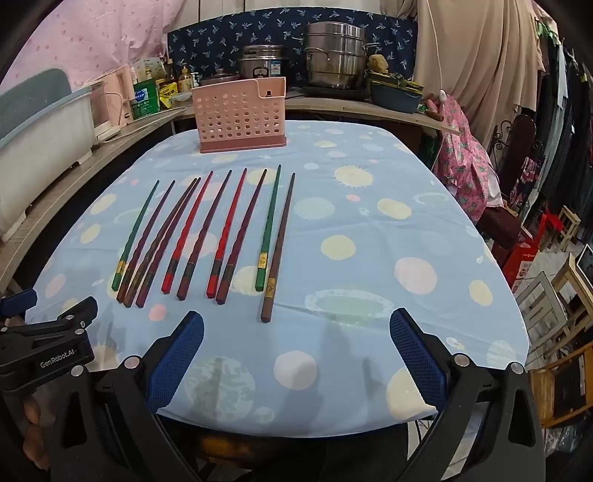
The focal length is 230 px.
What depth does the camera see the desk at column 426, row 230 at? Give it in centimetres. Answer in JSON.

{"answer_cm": 25.0}

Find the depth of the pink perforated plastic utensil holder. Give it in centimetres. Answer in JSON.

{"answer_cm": 38.0}

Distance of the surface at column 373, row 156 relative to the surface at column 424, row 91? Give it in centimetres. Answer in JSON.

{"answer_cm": 100.1}

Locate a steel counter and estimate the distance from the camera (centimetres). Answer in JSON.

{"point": null, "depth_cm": null}

